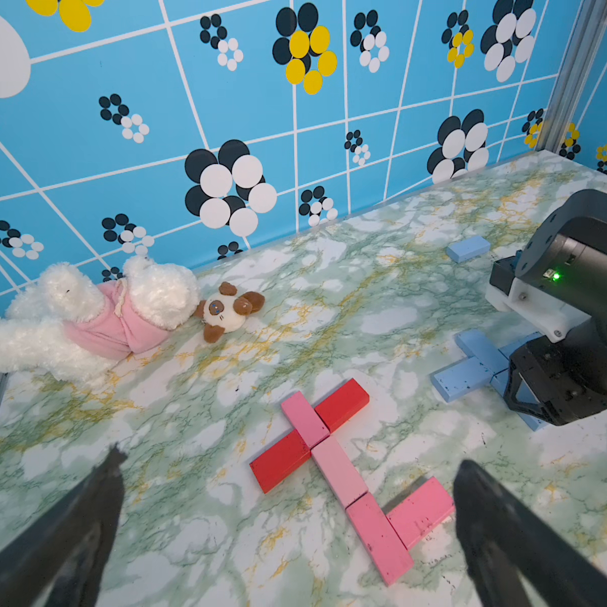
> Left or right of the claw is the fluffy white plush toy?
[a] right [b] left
[b]
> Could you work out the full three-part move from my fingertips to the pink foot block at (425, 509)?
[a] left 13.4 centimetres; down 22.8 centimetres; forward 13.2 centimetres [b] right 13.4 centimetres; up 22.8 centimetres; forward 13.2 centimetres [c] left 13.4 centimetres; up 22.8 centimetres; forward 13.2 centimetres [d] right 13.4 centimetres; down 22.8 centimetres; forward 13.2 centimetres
[d]
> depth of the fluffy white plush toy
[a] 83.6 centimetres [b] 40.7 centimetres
[b]
